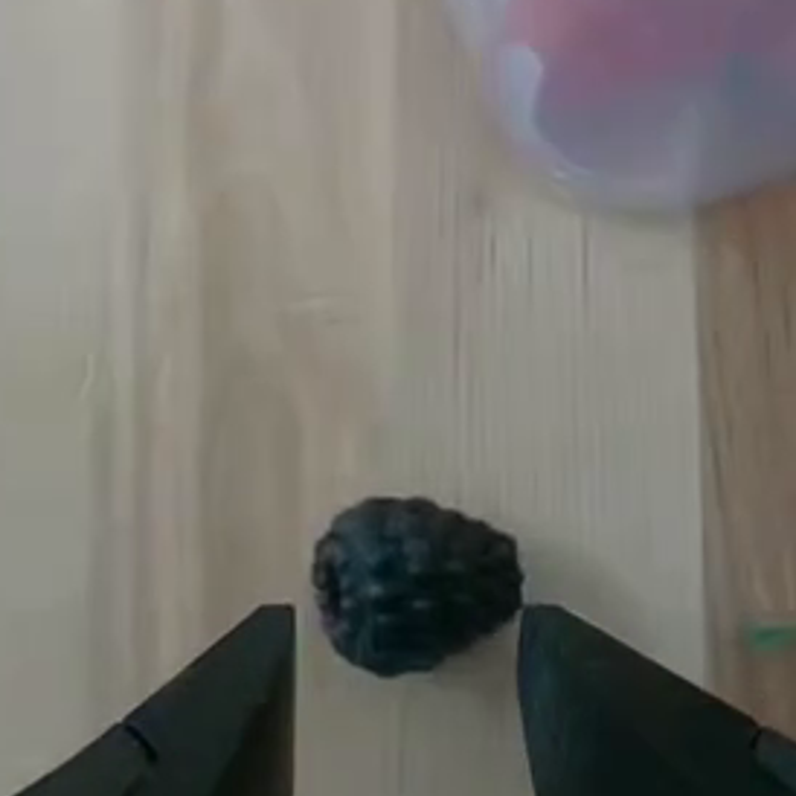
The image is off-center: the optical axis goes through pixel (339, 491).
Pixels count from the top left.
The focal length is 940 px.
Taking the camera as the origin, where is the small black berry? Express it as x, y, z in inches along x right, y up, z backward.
(0.4, -0.5, -4.7)

